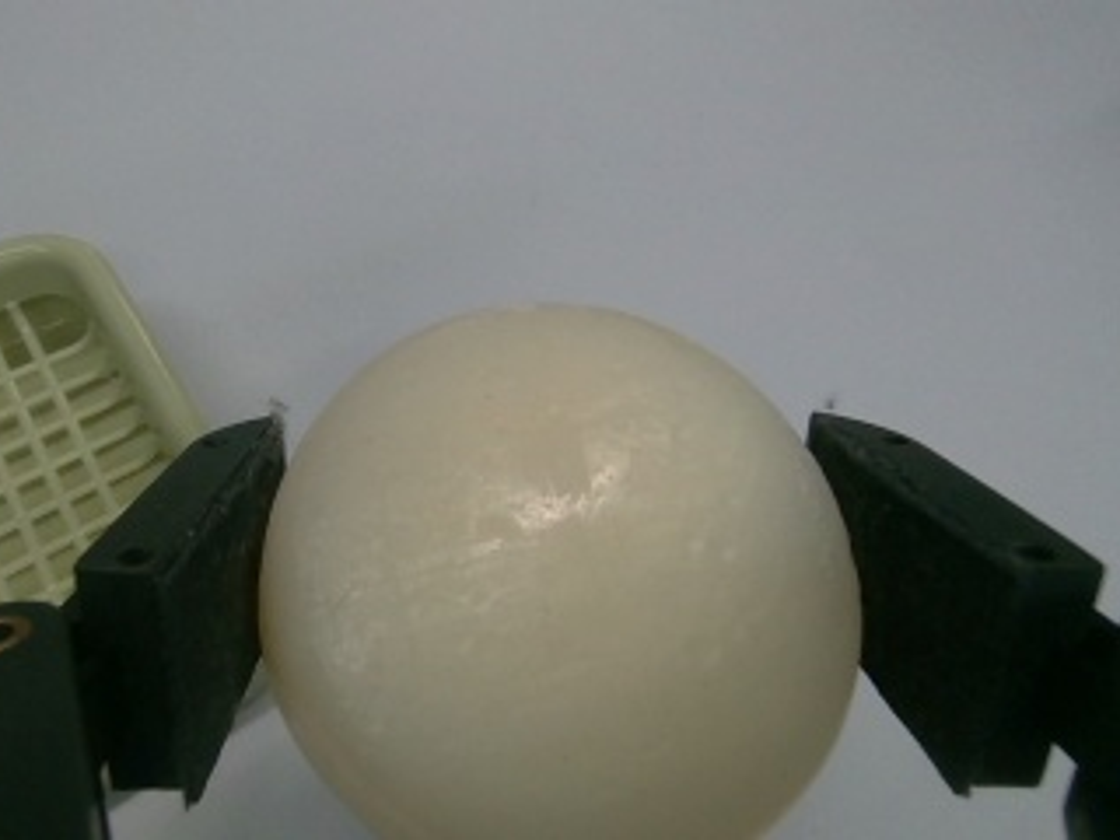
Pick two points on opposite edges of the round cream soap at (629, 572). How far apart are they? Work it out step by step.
True span ≈ 6.1 cm
Edges: (264, 572), (852, 572)
Span in pixels = 852 − 264 = 588 px
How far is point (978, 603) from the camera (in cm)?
6.9
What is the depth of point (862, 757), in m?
0.168
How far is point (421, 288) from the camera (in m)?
0.229
